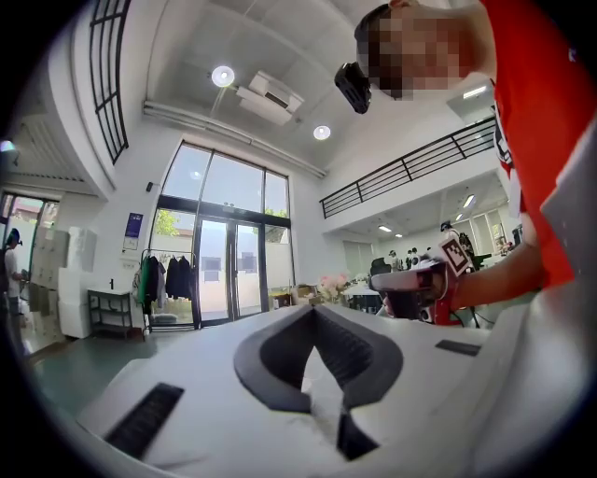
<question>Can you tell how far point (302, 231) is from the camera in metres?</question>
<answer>4.03</answer>
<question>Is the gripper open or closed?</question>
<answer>The gripper looks closed, with the tips of its dark jaws meeting.</answer>
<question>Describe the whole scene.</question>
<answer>This is a wide fisheye view of a bright, high-ceilinged room with white walls, tall glass doors and an upper level with black railings. A person in a red top stands close by on the right, and the dark jaws of a gripper are in the foreground. Further back there are hanging clothes, pink flowers and a work area under the upper level.</answer>
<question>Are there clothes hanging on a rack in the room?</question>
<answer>Yes, several garments are hanging on a rack near the windows.</answer>
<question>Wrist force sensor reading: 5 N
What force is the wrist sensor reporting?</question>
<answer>5 N</answer>
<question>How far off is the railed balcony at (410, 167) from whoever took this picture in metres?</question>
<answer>2.73</answer>
